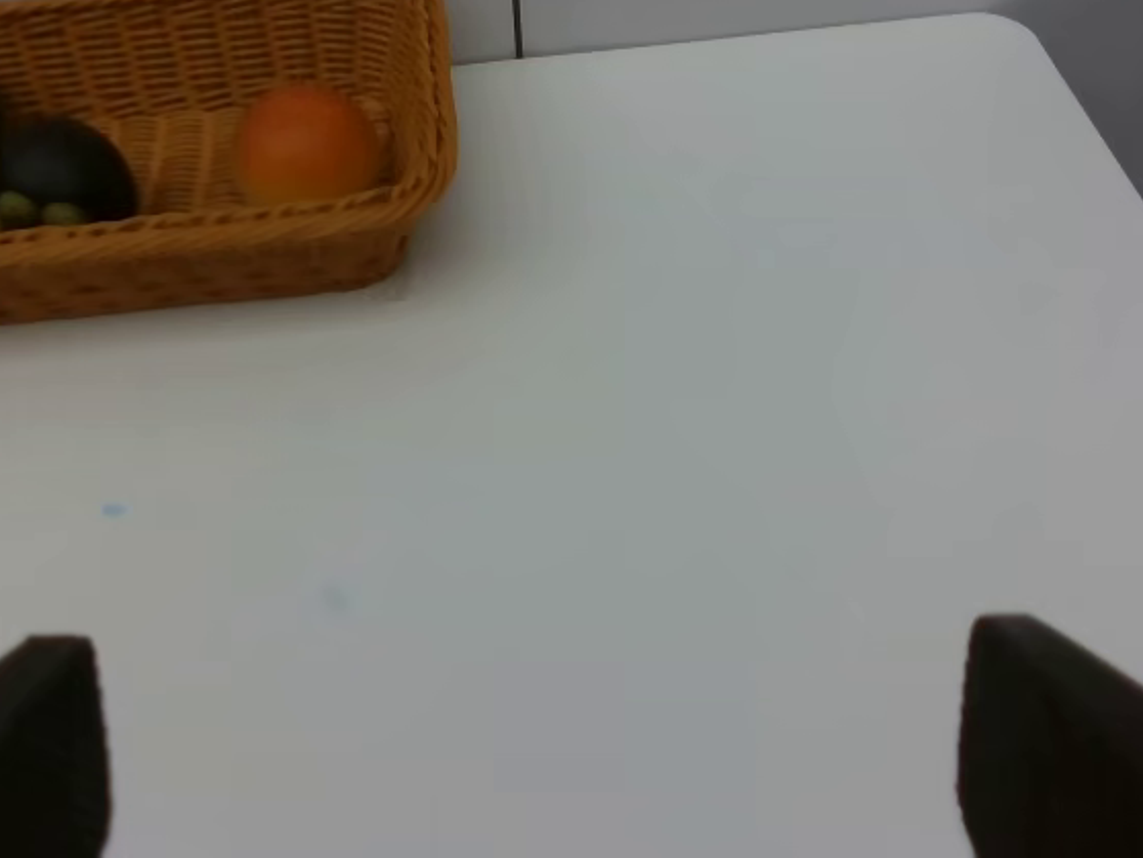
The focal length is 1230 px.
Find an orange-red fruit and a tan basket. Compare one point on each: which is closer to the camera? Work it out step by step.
Orange-red fruit: at (310, 146), depth ≈ 54.2 cm
Tan basket: at (162, 68), depth ≈ 63.0 cm
Comparison: 54.2 < 63.0
Answer: orange-red fruit
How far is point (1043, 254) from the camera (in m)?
0.539
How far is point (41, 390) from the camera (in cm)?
52.8
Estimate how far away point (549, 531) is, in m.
0.456
